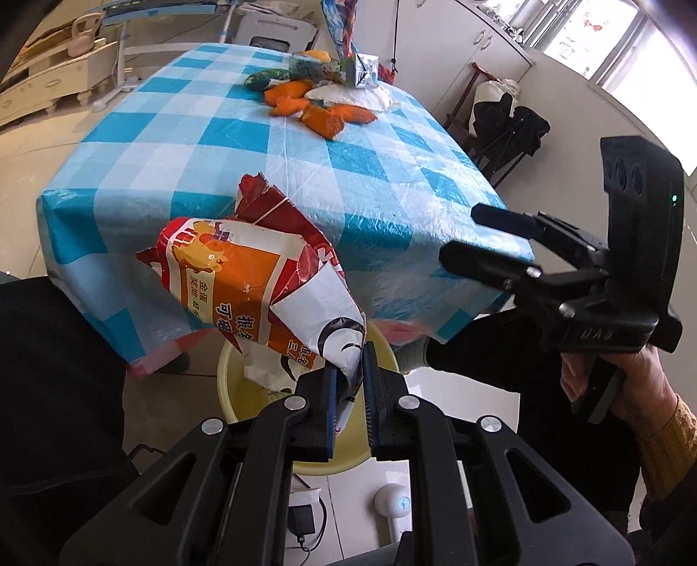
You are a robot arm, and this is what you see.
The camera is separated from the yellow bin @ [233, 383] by 0.252 m.
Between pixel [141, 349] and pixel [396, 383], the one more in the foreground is pixel [396, 383].
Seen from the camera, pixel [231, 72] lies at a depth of 0.251 m.
